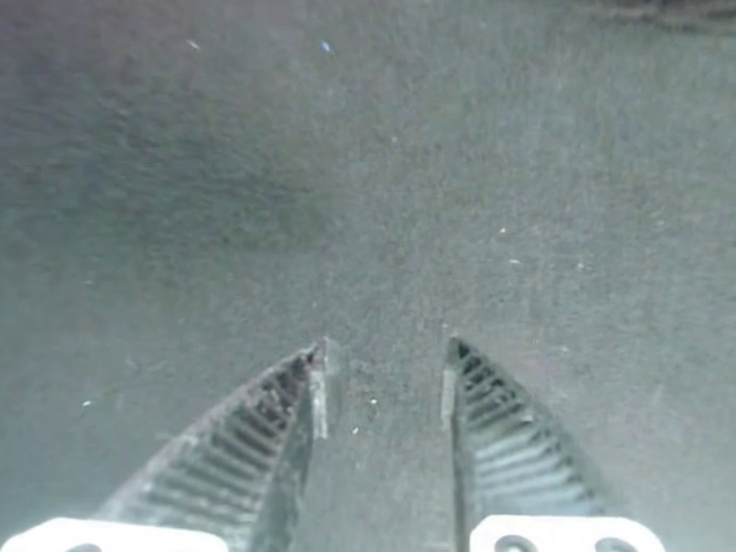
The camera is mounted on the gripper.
Looking at this photo, what's the depth of the counter at (339, 154)? (Unit: cm)
~16.8 centimetres
Based on this photo, what's the distance between the counter at (339, 154) and point (640, 494)? (Unit: cm)
~13.9 centimetres
please estimate depth for point (553, 294)
(Unit: cm)
~17.7 centimetres
What's the range from the camera to point (640, 494)? (Unit: cm)
~18.5 centimetres
Which is further off, point (477, 432) or point (732, 485)?
Point (732, 485)
Looking at this photo, what's the depth of point (696, 359)? (Unit: cm)
~18.2 centimetres
what depth is point (236, 185) at
(Unit: cm)
~16.7 centimetres
What depth would a depth sensor at the camera report for point (421, 217)? (Unit: cm)
~17.2 centimetres
